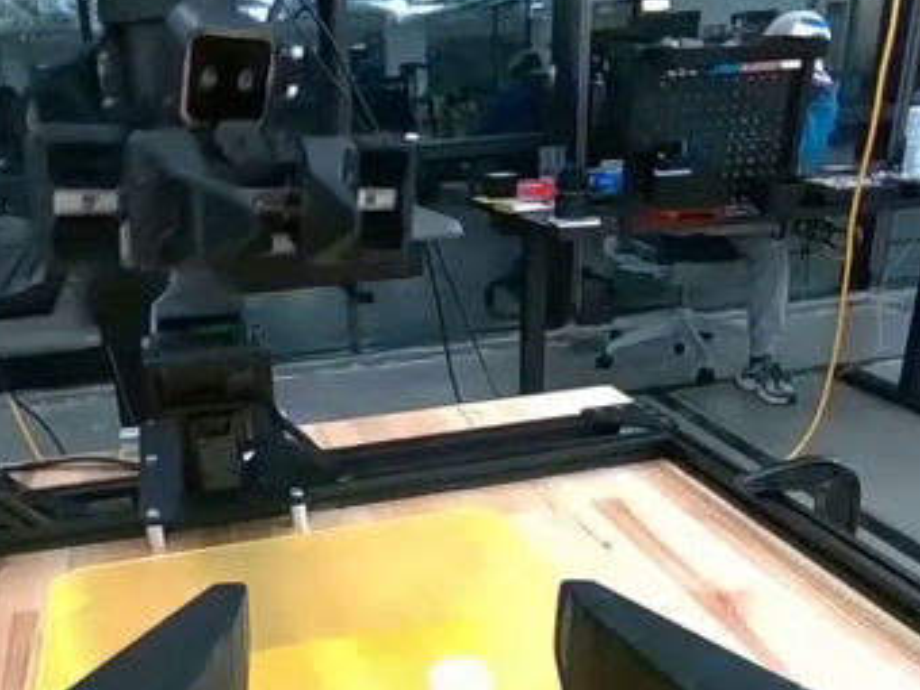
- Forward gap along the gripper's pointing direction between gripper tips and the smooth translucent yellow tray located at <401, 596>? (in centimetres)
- Approximately 37.0 centimetres.
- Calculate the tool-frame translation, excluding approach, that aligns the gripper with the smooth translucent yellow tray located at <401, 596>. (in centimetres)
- Right: 2.9 centimetres / down: 20.2 centimetres.
